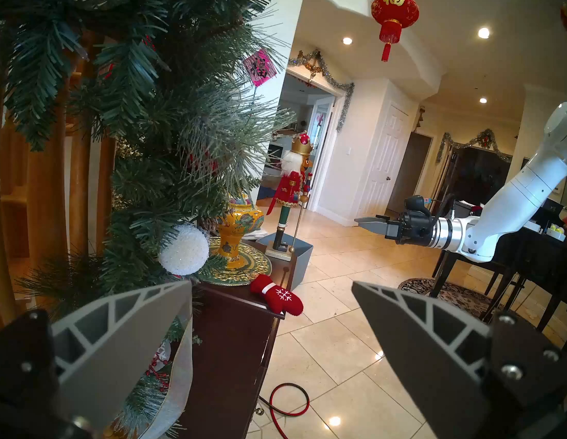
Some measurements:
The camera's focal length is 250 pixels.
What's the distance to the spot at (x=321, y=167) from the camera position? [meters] Roughly 4.179 meters from the viewpoint.
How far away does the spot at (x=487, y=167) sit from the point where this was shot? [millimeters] Depth: 4158 millimeters.
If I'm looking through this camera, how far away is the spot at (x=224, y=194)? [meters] 0.271 meters.
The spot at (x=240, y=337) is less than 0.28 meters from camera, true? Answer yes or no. no
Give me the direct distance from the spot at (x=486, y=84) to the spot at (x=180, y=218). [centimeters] Best guess: 456.8 centimeters.
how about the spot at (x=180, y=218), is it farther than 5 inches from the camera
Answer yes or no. yes
